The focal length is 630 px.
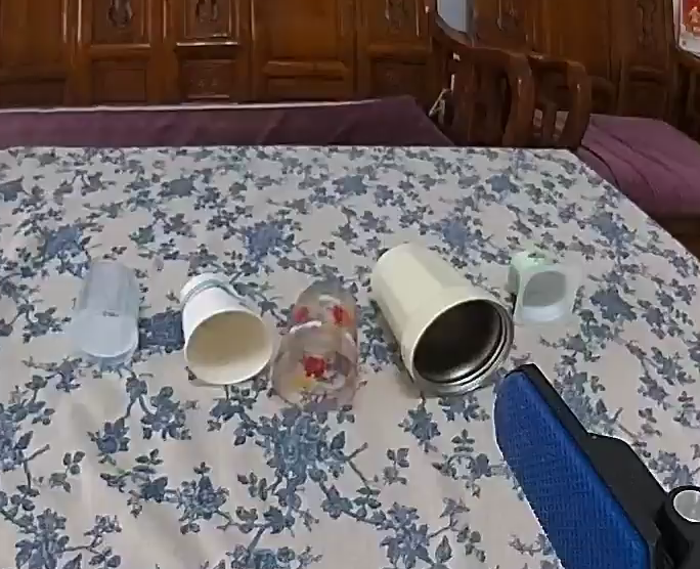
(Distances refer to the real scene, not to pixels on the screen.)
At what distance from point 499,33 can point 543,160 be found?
0.755 m

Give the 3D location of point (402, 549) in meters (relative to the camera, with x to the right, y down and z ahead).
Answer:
(0.039, 0.171, 0.381)

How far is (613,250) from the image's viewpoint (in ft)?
2.466

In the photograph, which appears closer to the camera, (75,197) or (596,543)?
(596,543)

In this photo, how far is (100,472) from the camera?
0.397 m

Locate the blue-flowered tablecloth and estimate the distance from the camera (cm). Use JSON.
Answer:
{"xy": [247, 527], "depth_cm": 38.3}

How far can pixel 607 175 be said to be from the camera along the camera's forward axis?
1219mm

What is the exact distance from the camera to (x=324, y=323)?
48.1 cm

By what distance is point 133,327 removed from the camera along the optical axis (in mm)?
496

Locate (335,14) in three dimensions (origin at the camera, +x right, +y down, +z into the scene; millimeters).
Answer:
(-24, -676, 1488)

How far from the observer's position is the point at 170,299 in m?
0.585

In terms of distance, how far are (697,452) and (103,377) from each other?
499mm

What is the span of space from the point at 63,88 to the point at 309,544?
140.2 cm

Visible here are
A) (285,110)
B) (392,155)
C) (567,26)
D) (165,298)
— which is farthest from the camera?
(567,26)

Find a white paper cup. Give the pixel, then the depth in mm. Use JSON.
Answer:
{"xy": [226, 335], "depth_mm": 481}

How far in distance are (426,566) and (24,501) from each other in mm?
264

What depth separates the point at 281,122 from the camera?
54.23 inches

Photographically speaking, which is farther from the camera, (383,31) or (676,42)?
(676,42)

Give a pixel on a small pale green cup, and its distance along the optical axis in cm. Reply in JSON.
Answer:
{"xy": [540, 289], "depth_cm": 63.2}

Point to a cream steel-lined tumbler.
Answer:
(438, 330)

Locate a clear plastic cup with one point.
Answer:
[105,312]

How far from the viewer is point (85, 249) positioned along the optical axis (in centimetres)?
64.3
